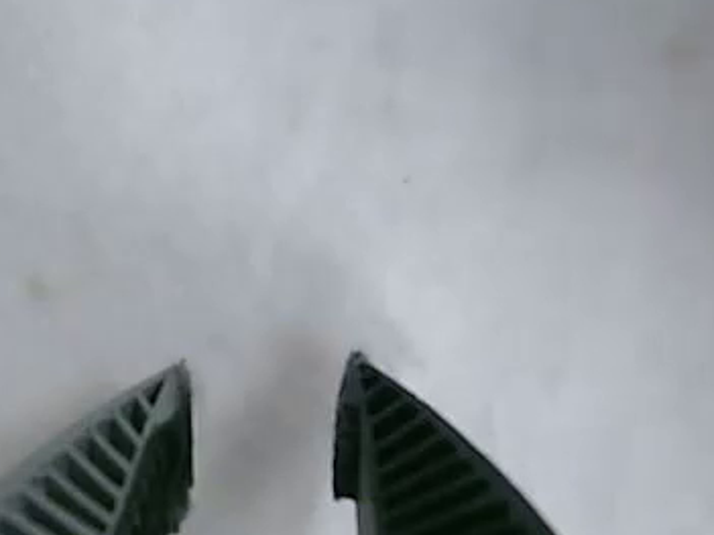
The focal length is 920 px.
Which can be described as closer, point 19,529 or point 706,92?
point 19,529

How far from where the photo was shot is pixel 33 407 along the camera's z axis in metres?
0.151

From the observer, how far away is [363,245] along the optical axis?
5.69 inches

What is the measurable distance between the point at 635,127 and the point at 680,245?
18 millimetres

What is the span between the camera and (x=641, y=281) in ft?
0.462

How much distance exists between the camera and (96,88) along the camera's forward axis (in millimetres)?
150

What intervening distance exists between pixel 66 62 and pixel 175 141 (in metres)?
0.024

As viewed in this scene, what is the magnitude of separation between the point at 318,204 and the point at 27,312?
0.053 m

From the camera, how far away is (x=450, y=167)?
0.143 metres

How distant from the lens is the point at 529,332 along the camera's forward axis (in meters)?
0.142

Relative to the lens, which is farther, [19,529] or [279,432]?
[279,432]

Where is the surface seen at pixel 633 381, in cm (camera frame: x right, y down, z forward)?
(4.0, 1.6, 14.1)

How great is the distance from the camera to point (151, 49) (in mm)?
148

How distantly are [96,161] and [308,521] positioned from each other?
0.068m

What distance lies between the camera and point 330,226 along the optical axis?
0.145m

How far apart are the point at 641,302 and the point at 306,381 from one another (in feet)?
0.167

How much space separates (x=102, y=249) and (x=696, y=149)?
92mm

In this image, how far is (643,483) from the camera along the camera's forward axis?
141 millimetres

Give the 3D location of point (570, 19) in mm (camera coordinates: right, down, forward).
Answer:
(32, -37, 142)

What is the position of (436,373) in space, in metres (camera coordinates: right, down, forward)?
(0.012, 0.016, 0.143)
